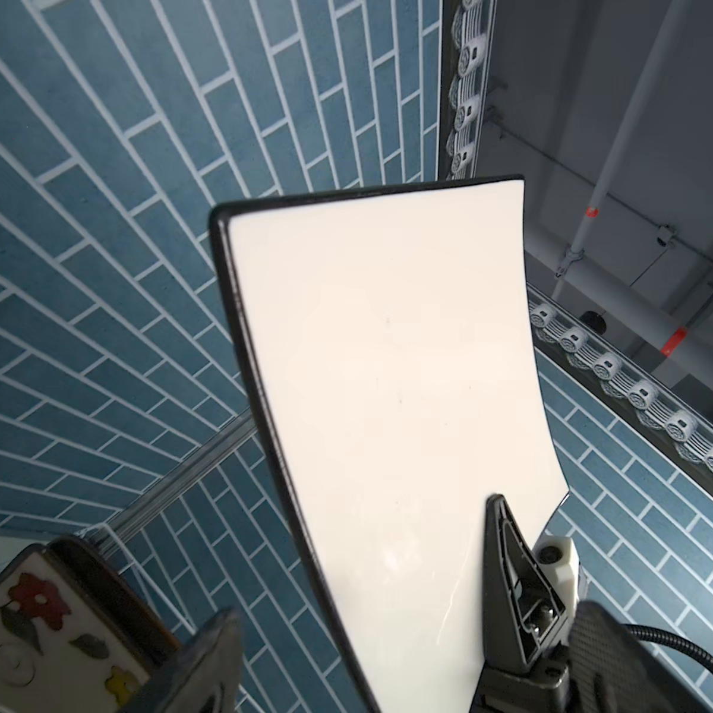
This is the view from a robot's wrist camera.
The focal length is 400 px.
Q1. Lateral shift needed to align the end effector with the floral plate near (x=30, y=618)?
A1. Left by 25.4 centimeters.

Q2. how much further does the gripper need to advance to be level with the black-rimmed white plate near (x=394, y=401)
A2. 6.9 centimeters.

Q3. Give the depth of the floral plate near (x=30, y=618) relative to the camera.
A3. 27.1 centimeters.

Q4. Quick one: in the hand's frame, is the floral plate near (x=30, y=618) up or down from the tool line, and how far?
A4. Down by 16.3 centimeters.

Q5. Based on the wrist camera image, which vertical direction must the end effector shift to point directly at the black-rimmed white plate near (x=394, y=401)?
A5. Up.

